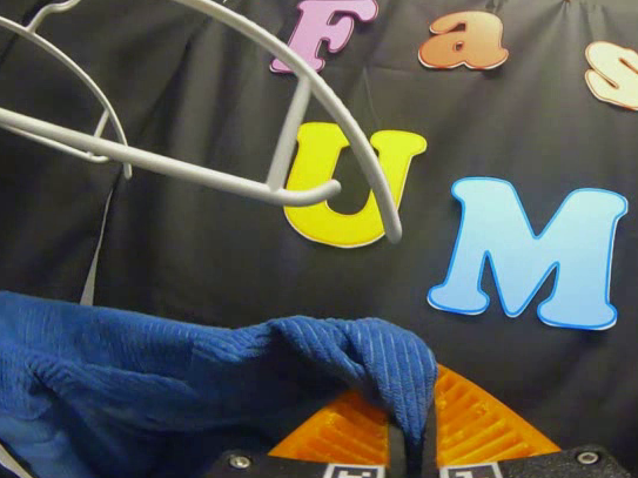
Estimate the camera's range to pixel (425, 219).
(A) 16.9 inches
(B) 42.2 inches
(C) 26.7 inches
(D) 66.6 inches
(C)
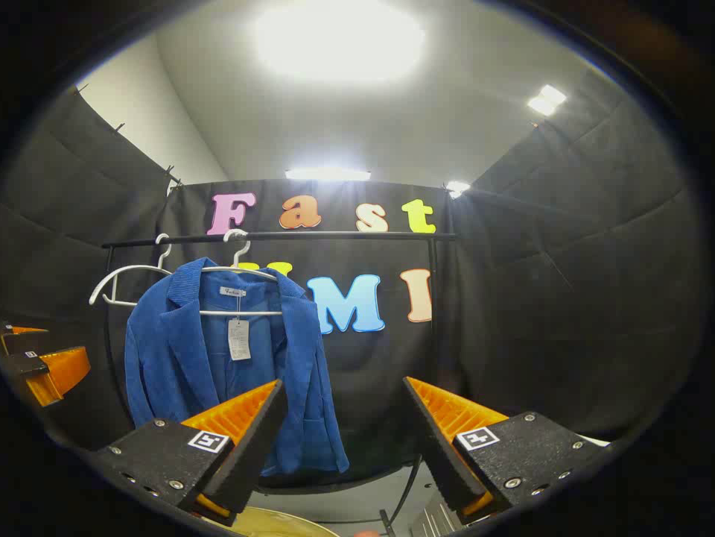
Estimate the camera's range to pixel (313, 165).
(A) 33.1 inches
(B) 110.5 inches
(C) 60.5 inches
(B)
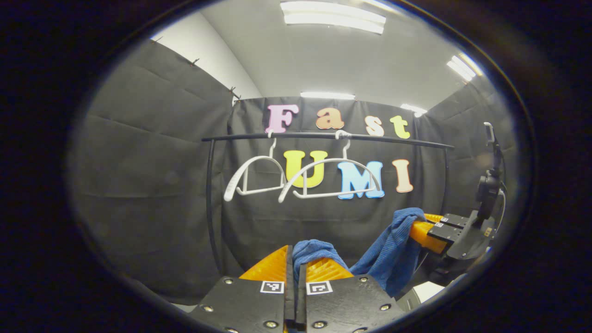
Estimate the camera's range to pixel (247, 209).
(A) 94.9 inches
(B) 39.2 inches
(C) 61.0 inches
(B)
